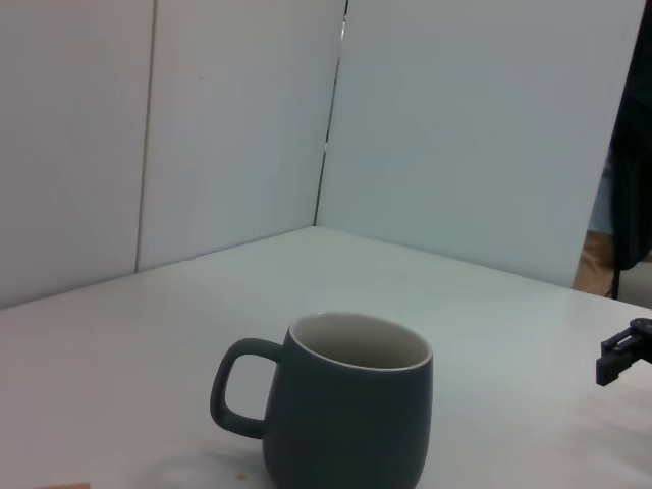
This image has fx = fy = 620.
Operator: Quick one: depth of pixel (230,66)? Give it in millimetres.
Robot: 731 millimetres
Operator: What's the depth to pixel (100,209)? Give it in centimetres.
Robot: 59.9 centimetres
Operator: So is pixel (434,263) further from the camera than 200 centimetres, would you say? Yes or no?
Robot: no
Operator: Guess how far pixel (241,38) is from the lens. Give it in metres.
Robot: 0.737 metres
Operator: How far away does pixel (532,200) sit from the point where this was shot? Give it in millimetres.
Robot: 899 millimetres
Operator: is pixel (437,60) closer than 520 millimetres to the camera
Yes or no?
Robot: no
